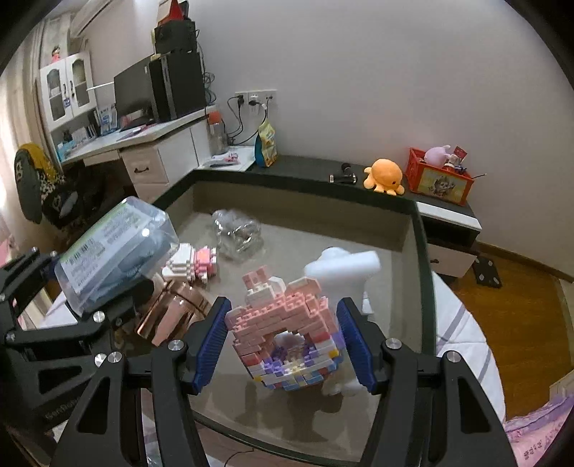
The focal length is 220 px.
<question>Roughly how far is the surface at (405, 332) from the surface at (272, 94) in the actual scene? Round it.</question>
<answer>Approximately 121 centimetres.</answer>
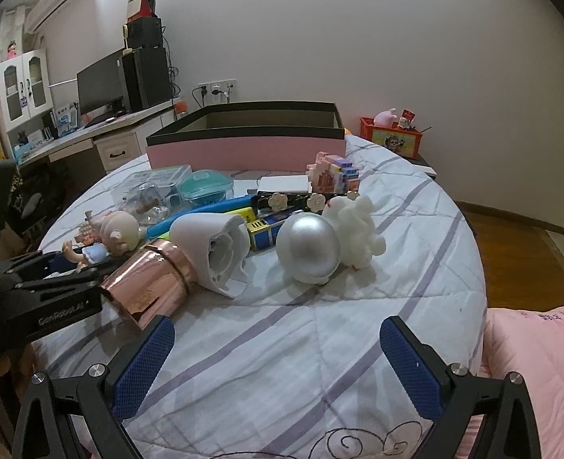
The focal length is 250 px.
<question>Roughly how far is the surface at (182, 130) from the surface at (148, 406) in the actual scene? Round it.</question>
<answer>Approximately 43 centimetres.</answer>
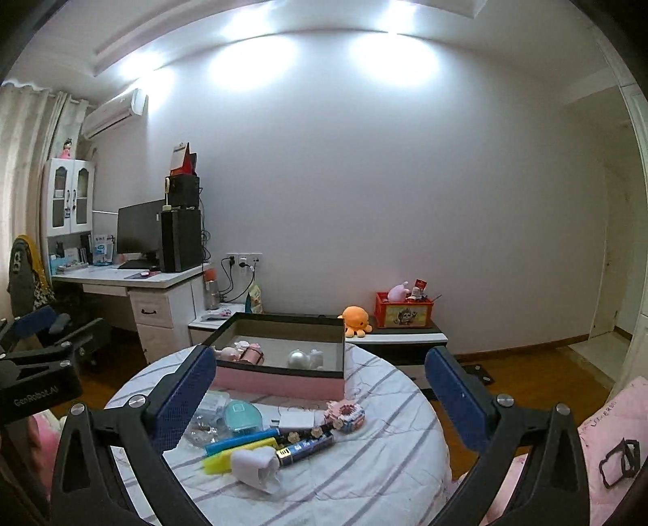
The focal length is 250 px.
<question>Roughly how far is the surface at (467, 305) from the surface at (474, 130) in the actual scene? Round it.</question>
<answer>Approximately 127 centimetres.</answer>
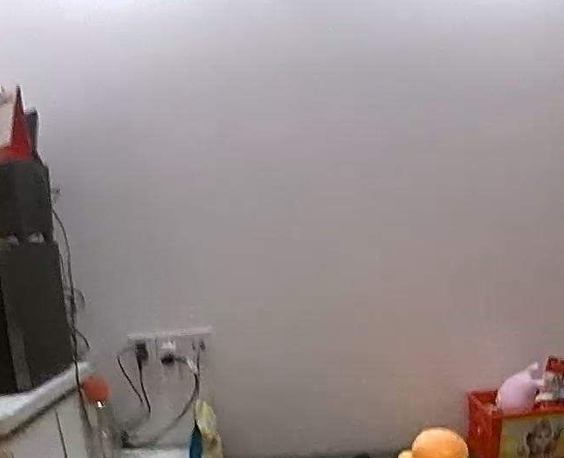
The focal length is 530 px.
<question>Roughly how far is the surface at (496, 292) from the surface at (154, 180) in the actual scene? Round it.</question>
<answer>Approximately 102 centimetres.</answer>
